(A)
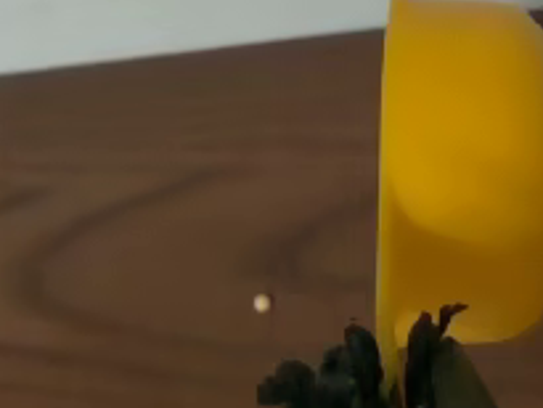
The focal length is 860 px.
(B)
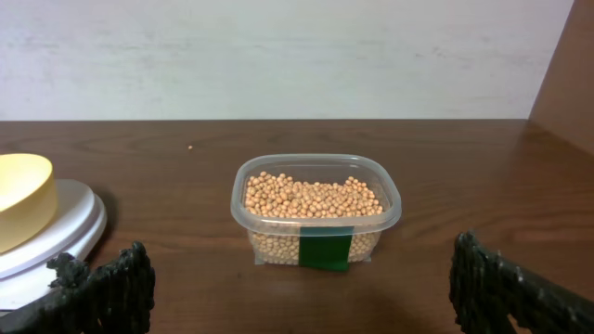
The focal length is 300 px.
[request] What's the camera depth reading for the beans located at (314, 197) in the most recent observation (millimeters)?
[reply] It's roughly 312 mm from the lens.
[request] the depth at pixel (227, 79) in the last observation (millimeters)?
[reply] Around 576 mm.
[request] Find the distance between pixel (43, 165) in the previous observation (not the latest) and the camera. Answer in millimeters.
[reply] It's about 405 mm away.
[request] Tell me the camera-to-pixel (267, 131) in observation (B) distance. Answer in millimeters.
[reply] The camera is 574 mm from pixel (267, 131) in observation (B).
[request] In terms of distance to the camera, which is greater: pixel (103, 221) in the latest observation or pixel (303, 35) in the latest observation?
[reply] Pixel (303, 35) in the latest observation sits farther back.
